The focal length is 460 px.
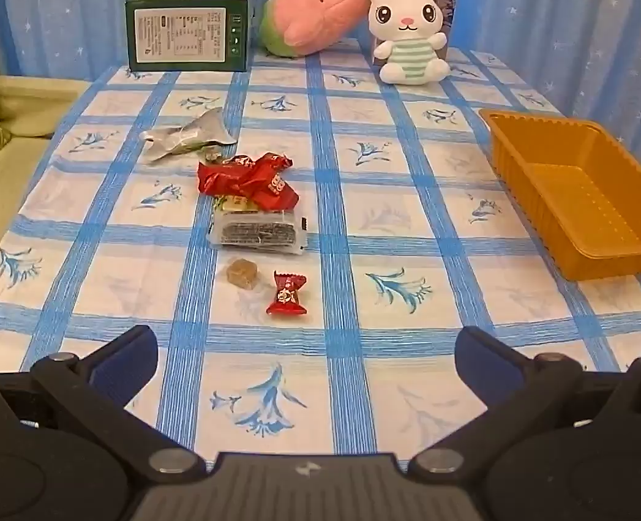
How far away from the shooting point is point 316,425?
29.6 cm

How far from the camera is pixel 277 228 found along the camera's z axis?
40.4 centimetres

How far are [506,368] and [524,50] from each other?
103.1 cm

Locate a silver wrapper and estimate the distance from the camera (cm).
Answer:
(188, 133), 50.7 cm

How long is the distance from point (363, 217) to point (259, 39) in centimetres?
48.6

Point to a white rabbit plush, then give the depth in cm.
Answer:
[408, 28], 64.4 cm

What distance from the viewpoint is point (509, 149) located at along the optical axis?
466 millimetres

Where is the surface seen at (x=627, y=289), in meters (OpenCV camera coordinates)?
(0.327, 0.038, 0.410)

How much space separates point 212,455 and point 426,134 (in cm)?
48.5

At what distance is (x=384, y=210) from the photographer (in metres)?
0.471

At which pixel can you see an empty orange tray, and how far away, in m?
(589,187), 0.547 m

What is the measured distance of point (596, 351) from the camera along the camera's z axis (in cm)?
35.2

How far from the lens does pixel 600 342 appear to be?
1.182 feet

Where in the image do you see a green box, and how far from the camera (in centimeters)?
[191,25], 62.8 centimeters

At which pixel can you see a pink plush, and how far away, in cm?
(313,16), 68.8 cm

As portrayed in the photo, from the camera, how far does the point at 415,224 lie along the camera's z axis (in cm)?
45.7

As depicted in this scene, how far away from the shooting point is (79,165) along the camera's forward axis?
47.3cm

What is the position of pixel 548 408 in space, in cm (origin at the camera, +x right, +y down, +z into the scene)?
(4.2, 2.8, 7.4)

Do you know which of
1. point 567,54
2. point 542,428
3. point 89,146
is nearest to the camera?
point 542,428

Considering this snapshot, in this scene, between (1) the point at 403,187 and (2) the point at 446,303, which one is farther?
(1) the point at 403,187

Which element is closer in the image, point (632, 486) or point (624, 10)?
point (632, 486)

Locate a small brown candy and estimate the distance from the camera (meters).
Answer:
(241, 273), 0.373 meters

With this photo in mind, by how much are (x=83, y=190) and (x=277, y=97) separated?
31.2 centimetres
